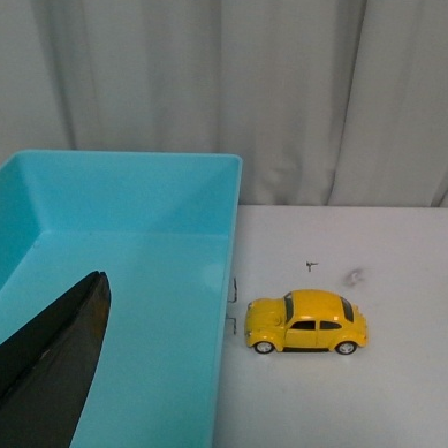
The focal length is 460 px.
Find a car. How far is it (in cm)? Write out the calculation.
Position in the image: (311, 320)
Endpoints: (245, 321), (365, 321)
Span in the image = 365 - 245 = 120 px
Physical span ≈ 10.1 cm
Depth = focal length * physical span / span in the image = 460 * 10.1 / 120 = 38.7 cm
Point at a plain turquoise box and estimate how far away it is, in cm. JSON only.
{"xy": [166, 286], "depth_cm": 44.9}
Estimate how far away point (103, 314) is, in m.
0.097
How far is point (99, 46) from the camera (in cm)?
44.7
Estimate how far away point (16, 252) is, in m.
0.472
